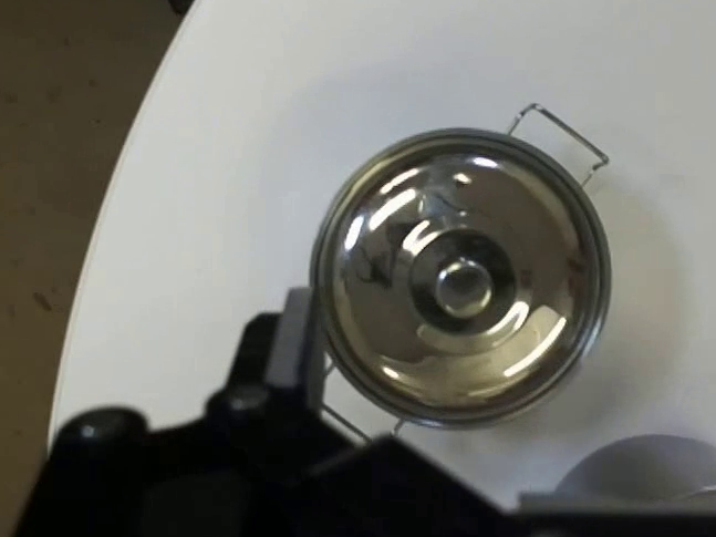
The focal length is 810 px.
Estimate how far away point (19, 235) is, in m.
1.045
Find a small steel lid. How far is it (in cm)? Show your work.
Location: (460, 265)
Endpoints: (429, 133), (496, 420)
Size in the image = sqrt((496 - 429)**2 + (420 - 133)**2) = 295 px
True size ~ 9.9 cm
Distance = focal length * true size / size in the image = 810 * 9.9 / 295 = 27.2 cm
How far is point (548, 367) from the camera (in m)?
0.274
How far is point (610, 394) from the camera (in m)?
0.315
